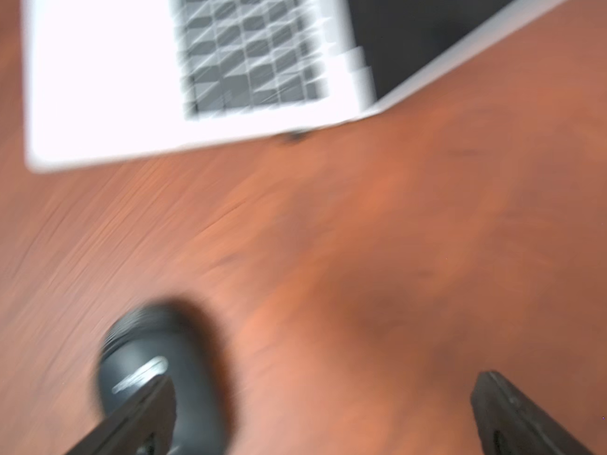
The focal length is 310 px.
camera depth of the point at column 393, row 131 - 22.9 centimeters
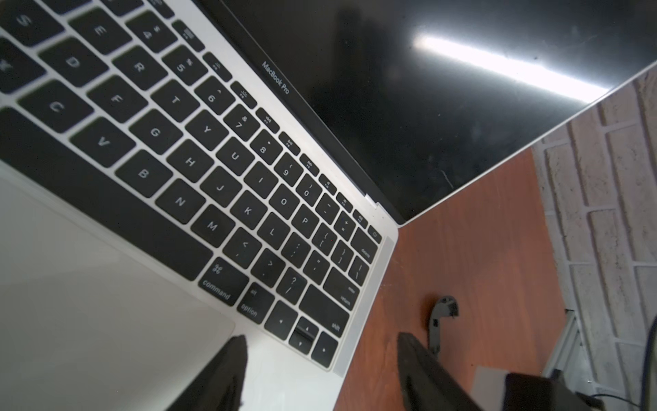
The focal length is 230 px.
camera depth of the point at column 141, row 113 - 11.3 centimeters
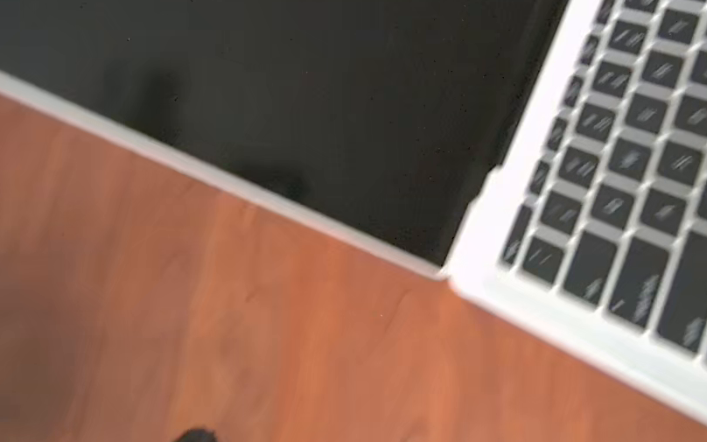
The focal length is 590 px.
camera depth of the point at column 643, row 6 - 23.1 centimeters
